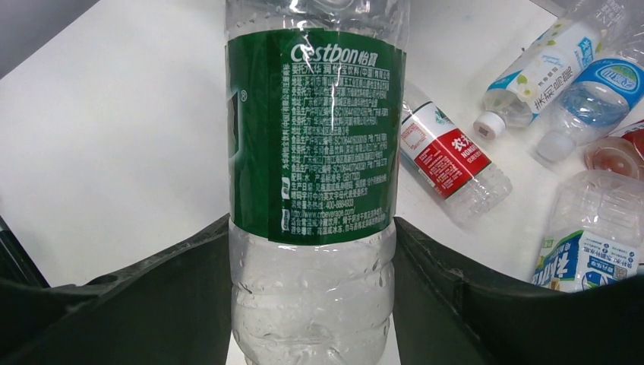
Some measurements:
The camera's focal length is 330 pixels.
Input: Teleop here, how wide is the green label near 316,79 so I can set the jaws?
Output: Around 5.0 cm
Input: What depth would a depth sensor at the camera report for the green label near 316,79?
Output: Around 8.2 cm
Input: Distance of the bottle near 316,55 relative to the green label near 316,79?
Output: Around 0.6 cm
